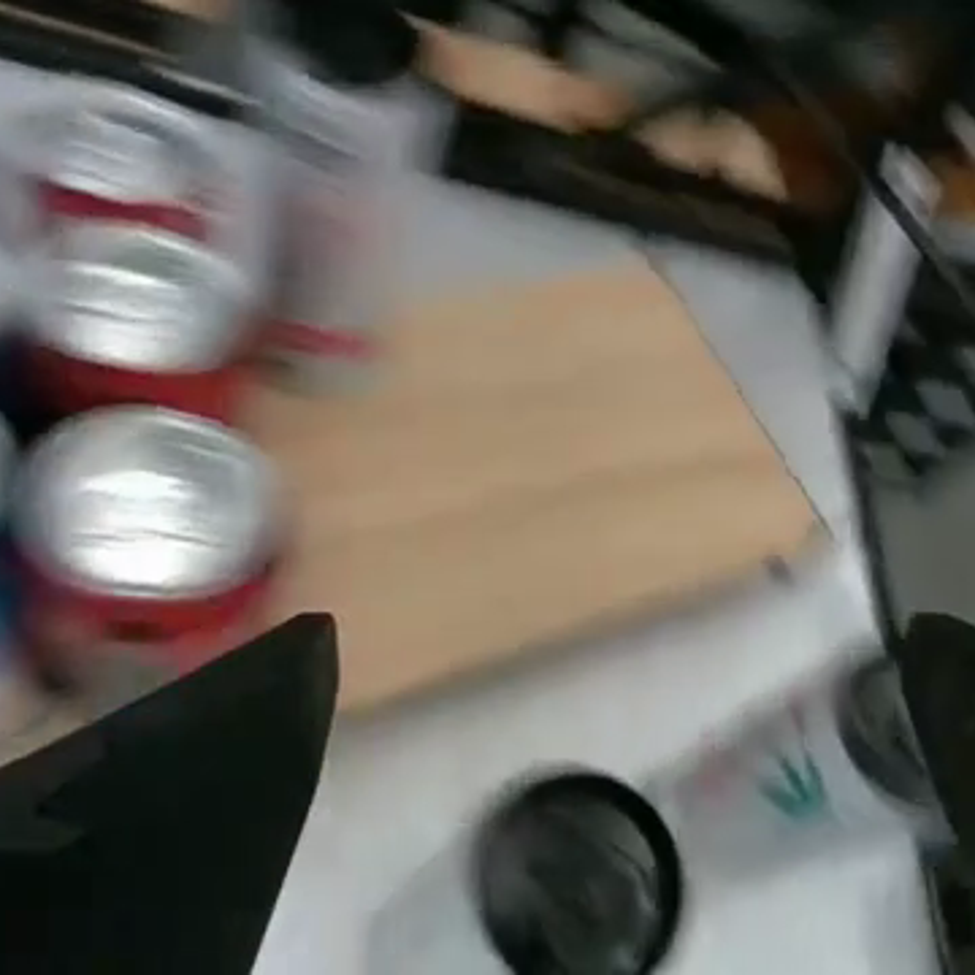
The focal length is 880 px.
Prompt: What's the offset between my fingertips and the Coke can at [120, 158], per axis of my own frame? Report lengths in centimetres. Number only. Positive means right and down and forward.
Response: (-13.8, -6.1, +19.1)

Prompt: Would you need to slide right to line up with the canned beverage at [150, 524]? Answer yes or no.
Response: no

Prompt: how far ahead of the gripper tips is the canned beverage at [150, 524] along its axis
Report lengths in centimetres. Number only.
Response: 9.8

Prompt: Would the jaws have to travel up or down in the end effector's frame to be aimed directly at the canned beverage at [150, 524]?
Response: down

